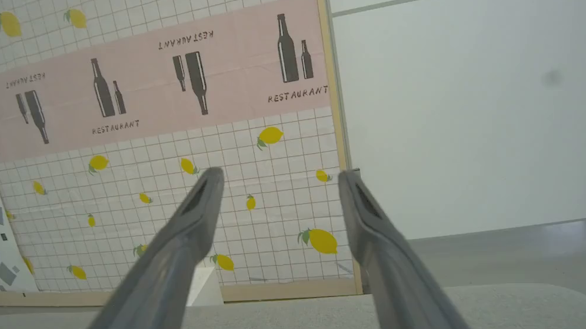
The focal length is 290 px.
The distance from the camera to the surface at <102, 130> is 0.883 metres.
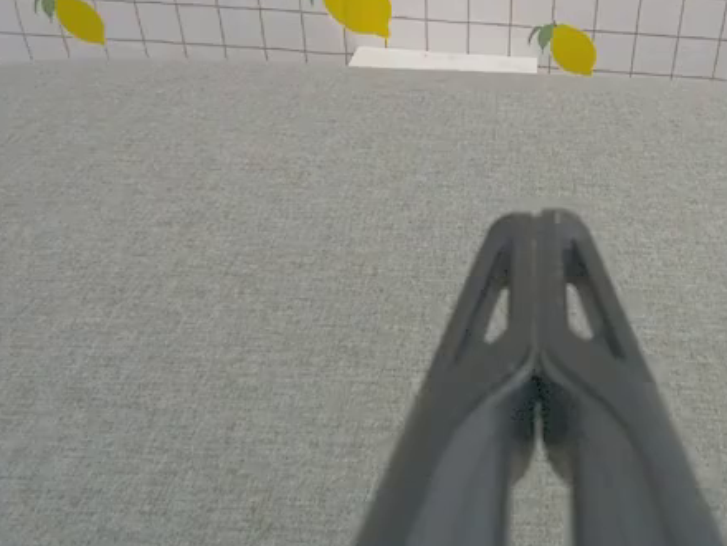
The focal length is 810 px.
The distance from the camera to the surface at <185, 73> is 0.442 metres.
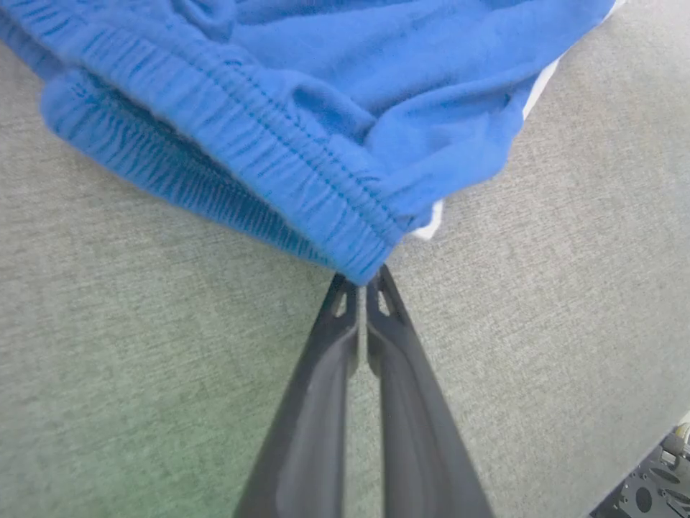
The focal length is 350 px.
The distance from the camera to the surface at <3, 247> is 0.090 metres.
